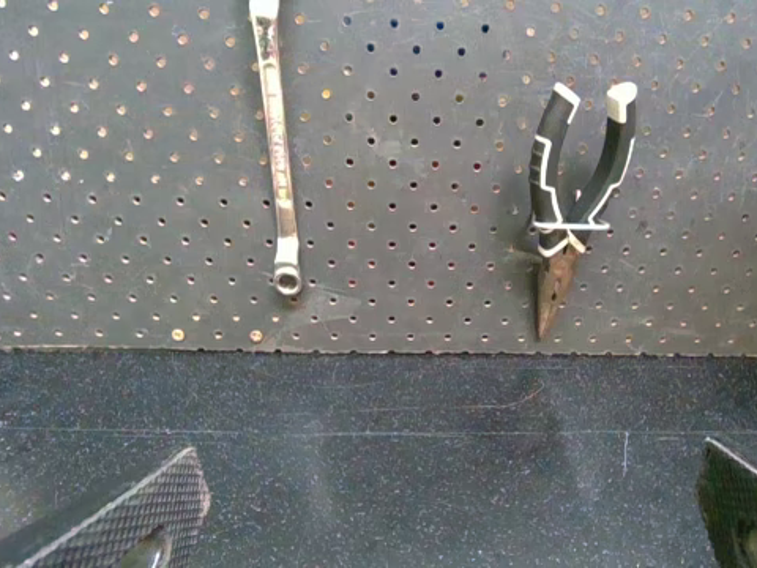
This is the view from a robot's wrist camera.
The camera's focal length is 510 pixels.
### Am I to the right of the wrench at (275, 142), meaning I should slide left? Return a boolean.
true

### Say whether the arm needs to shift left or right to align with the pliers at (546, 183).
right

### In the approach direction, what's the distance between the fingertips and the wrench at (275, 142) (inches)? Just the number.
8.8

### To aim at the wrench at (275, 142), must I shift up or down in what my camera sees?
up

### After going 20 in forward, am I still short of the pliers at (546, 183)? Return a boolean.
false

